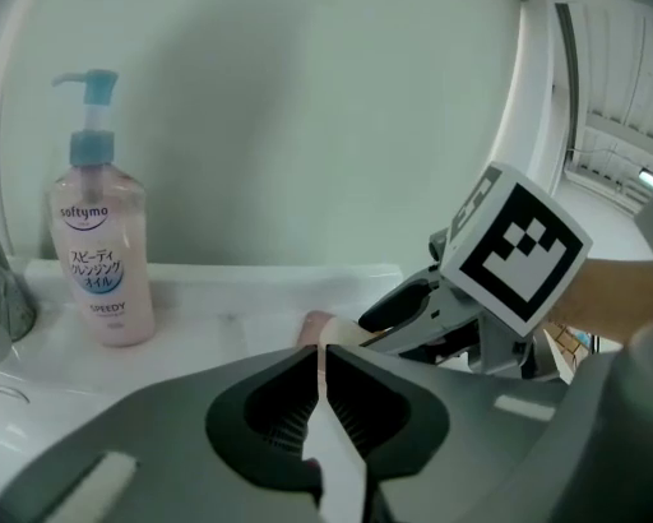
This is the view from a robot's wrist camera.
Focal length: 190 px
How far does the camera sit from pixel (489, 209)? Roughly is fine. Don't use digits.
seven centimetres
how far is pixel (487, 211) from pixel (237, 199) in real life
Roughly is fine. Don't use digits.
thirty-six centimetres
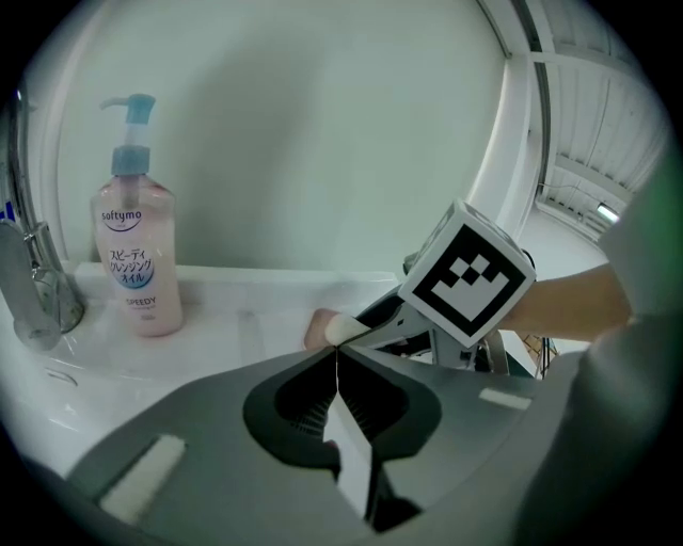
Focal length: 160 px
How far does the camera sit from pixel (445, 151)? Roughly is fine. Don't use digits.
forty-eight centimetres
how far is pixel (474, 278) from pixel (289, 179) in real life
Roughly is fine. Don't use digits.
thirty-six centimetres
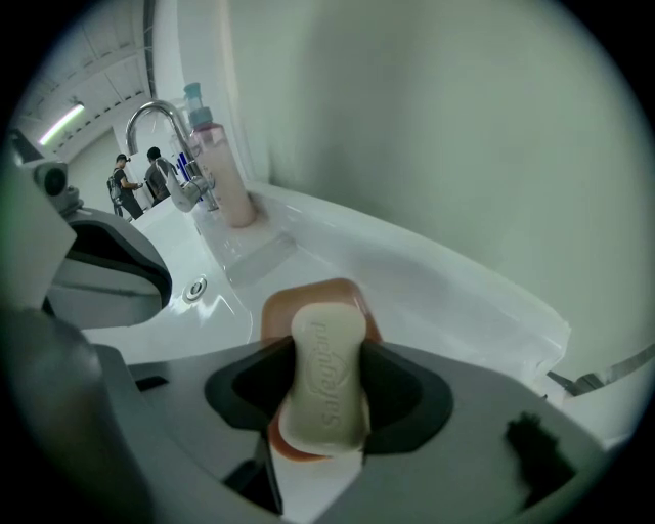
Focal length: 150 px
How far does the camera sit from pixel (237, 278)? Roughly is fine. Don't use digits.
fifteen centimetres
how far is pixel (332, 340) from pixel (384, 265) in real life
Roughly is fine. Don't use digits.
seven centimetres
